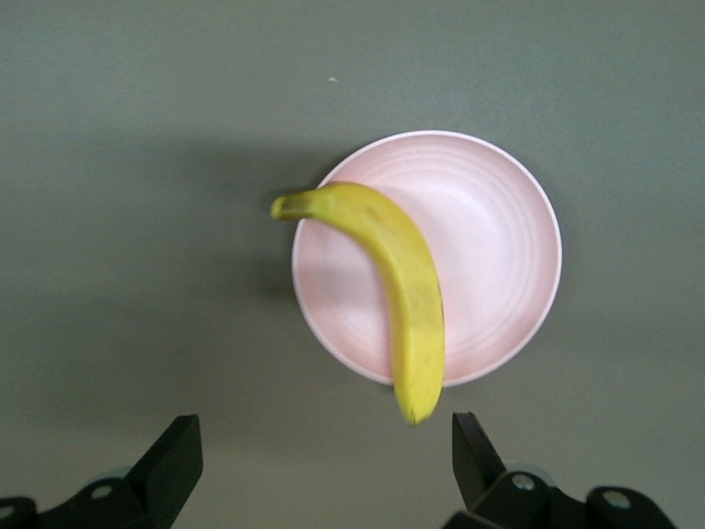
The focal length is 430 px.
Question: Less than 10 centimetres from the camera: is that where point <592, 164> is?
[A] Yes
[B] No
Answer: [B] No

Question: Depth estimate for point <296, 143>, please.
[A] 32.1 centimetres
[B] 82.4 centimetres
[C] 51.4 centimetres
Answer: [A] 32.1 centimetres

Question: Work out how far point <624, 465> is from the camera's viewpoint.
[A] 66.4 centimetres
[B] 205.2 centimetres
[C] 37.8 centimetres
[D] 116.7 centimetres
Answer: [C] 37.8 centimetres

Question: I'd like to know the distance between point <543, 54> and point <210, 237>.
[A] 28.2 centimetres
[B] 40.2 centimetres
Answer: [A] 28.2 centimetres

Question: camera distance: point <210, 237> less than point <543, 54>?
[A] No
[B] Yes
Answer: [A] No

